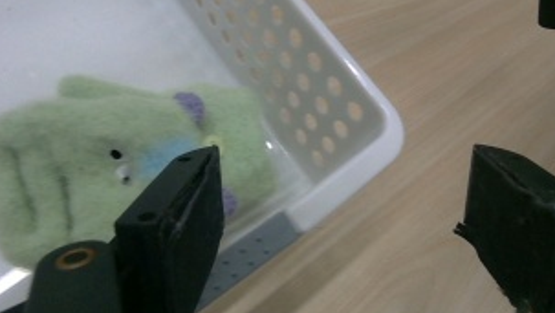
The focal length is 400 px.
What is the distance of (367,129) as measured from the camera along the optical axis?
16.9 cm

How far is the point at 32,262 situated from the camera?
0.144 metres

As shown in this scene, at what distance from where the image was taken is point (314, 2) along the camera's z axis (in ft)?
0.969

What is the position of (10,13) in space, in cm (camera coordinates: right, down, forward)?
(-14.9, -8.0, 23.3)

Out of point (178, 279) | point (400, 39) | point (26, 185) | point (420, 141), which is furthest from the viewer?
point (400, 39)

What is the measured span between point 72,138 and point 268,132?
0.111 metres

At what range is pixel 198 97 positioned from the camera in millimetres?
186

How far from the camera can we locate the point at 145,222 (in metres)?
0.069

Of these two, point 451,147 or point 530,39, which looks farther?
point 530,39

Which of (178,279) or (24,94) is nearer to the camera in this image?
(178,279)

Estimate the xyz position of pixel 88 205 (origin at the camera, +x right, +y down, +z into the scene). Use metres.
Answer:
(-0.067, 0.018, 0.150)

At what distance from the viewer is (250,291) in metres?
0.199

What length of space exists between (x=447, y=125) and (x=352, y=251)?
12.3cm

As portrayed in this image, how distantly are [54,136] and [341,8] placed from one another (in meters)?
0.225

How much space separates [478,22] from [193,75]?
0.256 m

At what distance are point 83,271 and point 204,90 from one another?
0.457 ft

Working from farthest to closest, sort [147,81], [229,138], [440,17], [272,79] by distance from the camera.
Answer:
[440,17], [147,81], [272,79], [229,138]

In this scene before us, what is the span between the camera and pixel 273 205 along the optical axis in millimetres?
217

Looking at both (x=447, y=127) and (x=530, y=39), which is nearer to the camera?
(x=447, y=127)

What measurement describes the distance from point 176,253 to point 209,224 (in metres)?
0.019

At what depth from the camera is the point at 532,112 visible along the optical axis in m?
0.301

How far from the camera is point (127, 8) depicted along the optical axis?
0.254 meters

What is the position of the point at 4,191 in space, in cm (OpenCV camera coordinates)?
(-9.5, 1.2, 14.8)
